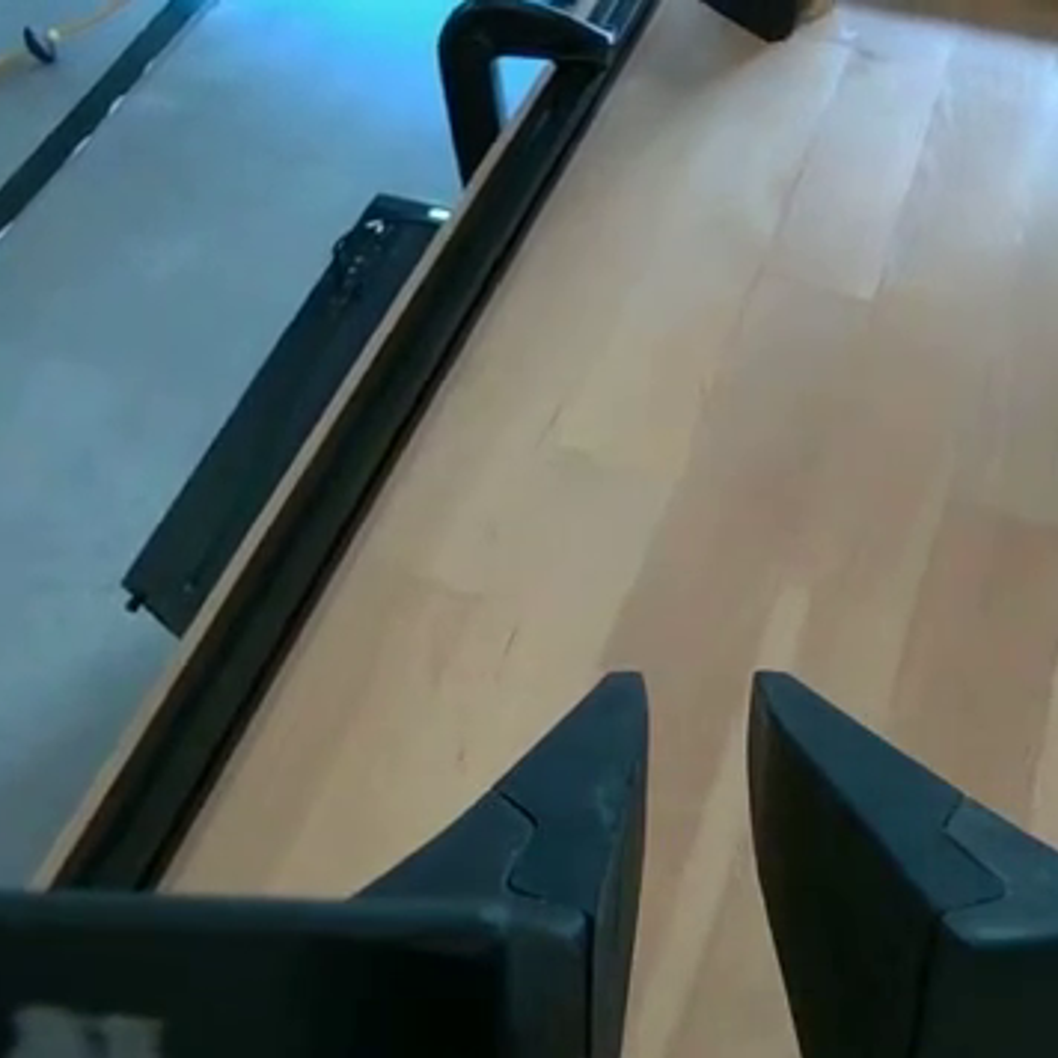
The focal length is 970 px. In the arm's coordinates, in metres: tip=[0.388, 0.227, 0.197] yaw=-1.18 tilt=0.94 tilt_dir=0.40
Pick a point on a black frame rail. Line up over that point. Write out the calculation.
Black frame rail: at (150, 806)
Going straight down, the gripper lands at: (653, 995)
Error right in the image: about -0.150 m
Error up in the image: about 0.050 m
Image right, in the arm's axes = (cos(yaw), sin(yaw)) = (cos(-1.18), sin(-1.18)) = (0.381, -0.925)
Image up, in the arm's axes = (-sin(yaw), cos(yaw)) = (0.925, 0.381)
Move = error right * image right + error up * image up = -0.150 * (0.381, -0.925) + 0.050 * (0.925, 0.381) = (-0.011, 0.158) m
Goal = tip + move = (0.388, 0.227) + (-0.011, 0.158) = (0.377, 0.385) m
Length of the move = sqrt((-0.011)^2 + 0.158^2) = 0.158 m
Lined up before the move (within 0.02 m)? 0.158 >= 0.02, so no
